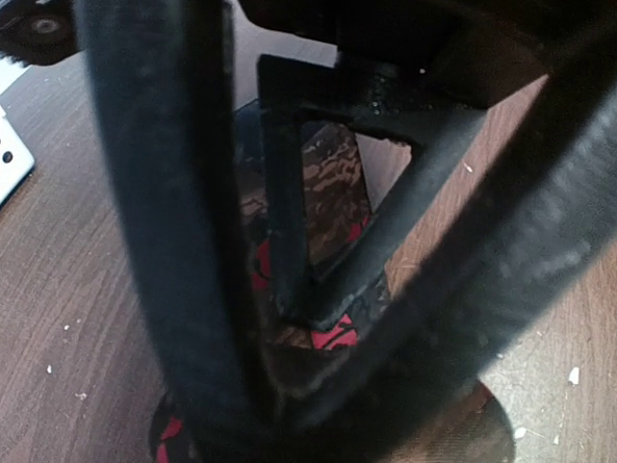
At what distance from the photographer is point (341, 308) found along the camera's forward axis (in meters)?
0.091

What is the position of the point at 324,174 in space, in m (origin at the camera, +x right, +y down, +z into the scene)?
(0.007, -0.025, 0.153)

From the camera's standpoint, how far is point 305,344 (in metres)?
0.113

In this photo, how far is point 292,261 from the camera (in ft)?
0.293

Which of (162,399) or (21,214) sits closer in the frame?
(162,399)

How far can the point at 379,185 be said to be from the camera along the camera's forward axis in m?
0.155

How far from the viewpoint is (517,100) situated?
187mm

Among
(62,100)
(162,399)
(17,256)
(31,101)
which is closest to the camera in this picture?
(162,399)

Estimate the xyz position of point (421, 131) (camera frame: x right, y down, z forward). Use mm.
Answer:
(30, -26, 86)

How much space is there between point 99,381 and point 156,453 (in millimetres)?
40

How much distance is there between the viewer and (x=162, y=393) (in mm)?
113

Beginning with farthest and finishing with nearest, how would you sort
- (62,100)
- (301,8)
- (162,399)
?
(62,100) → (162,399) → (301,8)

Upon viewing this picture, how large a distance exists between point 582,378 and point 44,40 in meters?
0.204

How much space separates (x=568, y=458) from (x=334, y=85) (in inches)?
5.63

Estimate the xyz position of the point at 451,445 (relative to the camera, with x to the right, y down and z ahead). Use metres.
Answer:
(0.046, 0.069, 0.092)

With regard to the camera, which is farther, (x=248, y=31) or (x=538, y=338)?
(x=248, y=31)

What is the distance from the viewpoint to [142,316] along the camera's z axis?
13.2 cm

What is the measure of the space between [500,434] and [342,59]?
12.6 cm

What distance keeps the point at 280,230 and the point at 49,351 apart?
0.431 ft

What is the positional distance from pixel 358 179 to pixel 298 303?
0.079 meters

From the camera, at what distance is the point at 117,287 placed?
14.1 centimetres

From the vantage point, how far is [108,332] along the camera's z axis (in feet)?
0.423
